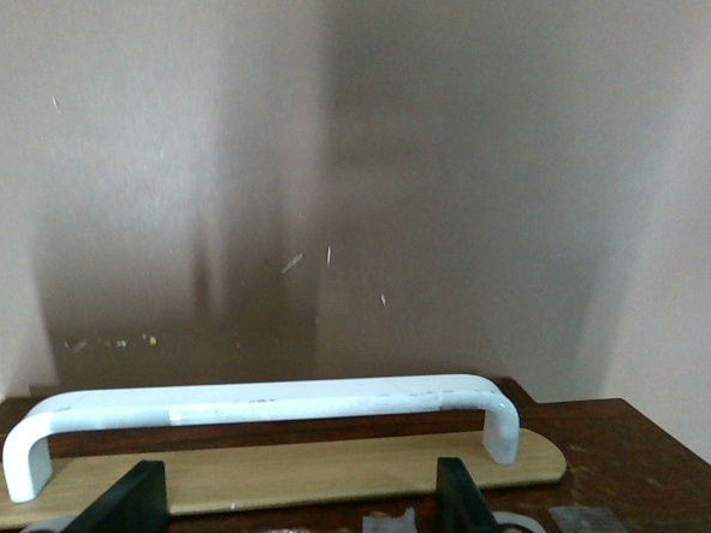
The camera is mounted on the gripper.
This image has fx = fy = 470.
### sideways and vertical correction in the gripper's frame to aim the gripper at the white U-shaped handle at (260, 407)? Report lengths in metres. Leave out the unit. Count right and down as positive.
-0.015, -0.021

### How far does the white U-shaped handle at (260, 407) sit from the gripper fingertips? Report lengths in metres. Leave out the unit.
0.026

